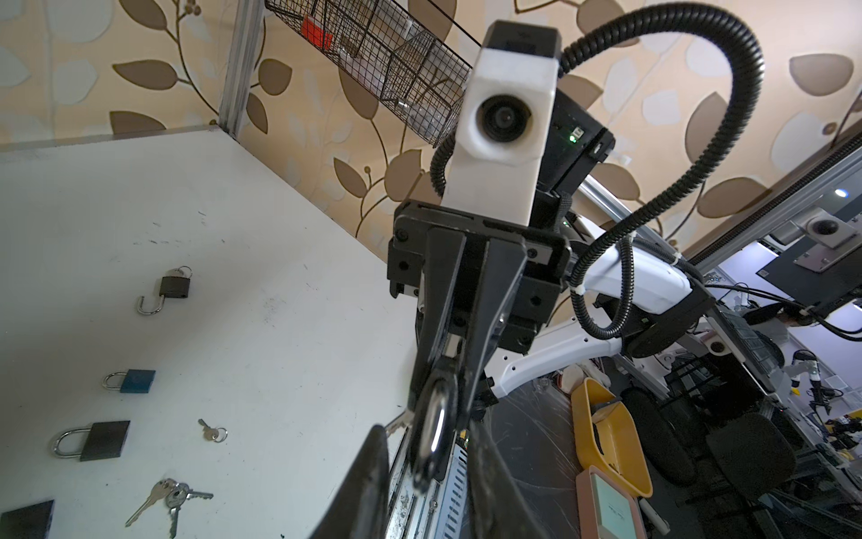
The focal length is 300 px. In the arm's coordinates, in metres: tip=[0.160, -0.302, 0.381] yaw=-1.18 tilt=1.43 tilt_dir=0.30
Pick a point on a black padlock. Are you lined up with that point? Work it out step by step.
Black padlock: pixel (100, 440)
Where the gripper would land, going straight down: (427, 443)
Gap right in the image ≈ -0.168 m
Gap up in the image ≈ 0.106 m
Image right, in the arm's axes = (cos(yaw), sin(yaw)) = (cos(-1.18), sin(-1.18)) = (0.381, -0.925)
Image up, in the arm's axes = (-sin(yaw), cos(yaw)) = (0.925, 0.381)
Move = gap right × image right + gap up × image up = -0.168 × (0.381, -0.925) + 0.106 × (0.925, 0.381) = (0.034, 0.196) m
Goal = tip + move = (0.160, -0.302) + (0.034, 0.196) = (0.194, -0.106) m
Distance to move = √(0.034² + 0.196²) = 0.199 m
Lined up (within 0.02 m)? 0.199 ≥ 0.02, so no
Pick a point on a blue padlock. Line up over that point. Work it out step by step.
Blue padlock: pixel (133, 380)
Where the gripper would land, going straight down: (427, 443)
Gap right in the image ≈ -0.181 m
Gap up in the image ≈ 0.165 m
Image right, in the arm's axes = (cos(yaw), sin(yaw)) = (cos(-1.18), sin(-1.18)) = (0.381, -0.925)
Image up, in the arm's axes = (-sin(yaw), cos(yaw)) = (0.925, 0.381)
Move = gap right × image right + gap up × image up = -0.181 × (0.381, -0.925) + 0.165 × (0.925, 0.381) = (0.084, 0.230) m
Goal = tip + move = (0.160, -0.302) + (0.084, 0.230) = (0.244, -0.072) m
Distance to move = √(0.084² + 0.230²) = 0.245 m
Lined up before the move (within 0.02 m)? 0.245 ≥ 0.02, so no
